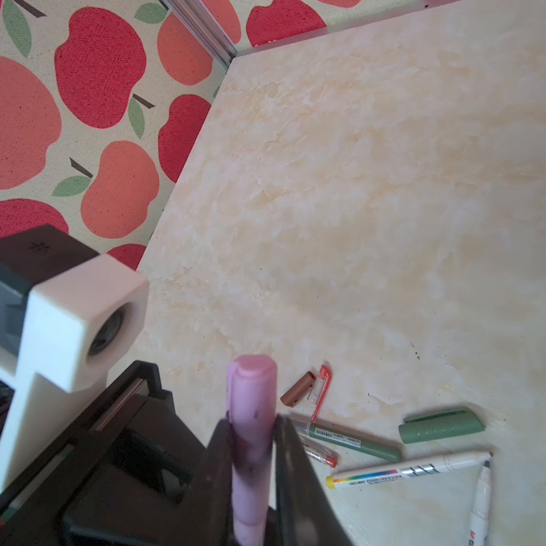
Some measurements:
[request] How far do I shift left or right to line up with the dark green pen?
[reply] 9.1 centimetres to the right
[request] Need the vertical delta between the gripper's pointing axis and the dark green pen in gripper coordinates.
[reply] 16.4 centimetres down
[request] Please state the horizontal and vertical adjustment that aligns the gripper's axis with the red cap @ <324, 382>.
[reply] 7.5 centimetres to the right, 15.2 centimetres down
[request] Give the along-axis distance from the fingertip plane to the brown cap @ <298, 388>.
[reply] 16.2 centimetres
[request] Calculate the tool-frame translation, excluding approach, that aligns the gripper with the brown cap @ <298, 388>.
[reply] 5.0 centimetres to the right, 16.3 centimetres down
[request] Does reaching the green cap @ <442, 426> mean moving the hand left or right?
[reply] right
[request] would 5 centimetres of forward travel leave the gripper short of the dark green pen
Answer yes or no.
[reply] yes
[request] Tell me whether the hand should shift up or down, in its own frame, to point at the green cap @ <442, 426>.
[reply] down
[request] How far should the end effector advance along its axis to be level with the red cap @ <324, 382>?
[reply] 15.8 centimetres
